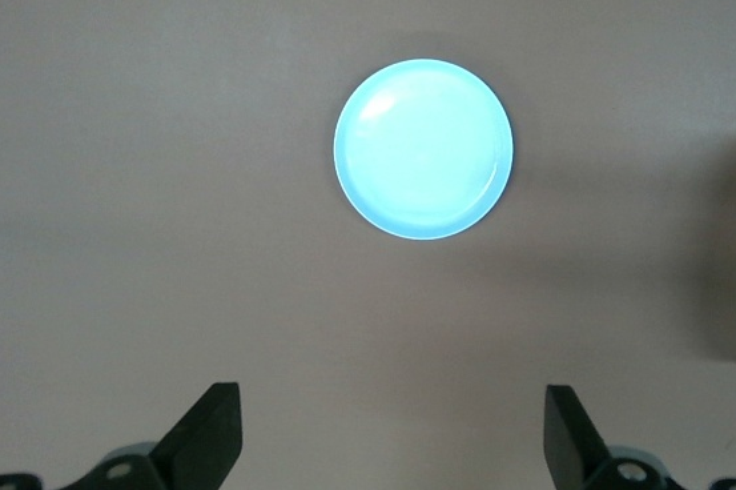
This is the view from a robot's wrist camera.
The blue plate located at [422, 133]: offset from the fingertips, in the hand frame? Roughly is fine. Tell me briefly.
0.01 m to the right, 0.12 m up and 0.39 m forward to get there.
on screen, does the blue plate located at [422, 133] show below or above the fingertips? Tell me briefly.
In the photo, the blue plate located at [422, 133] is above the fingertips.
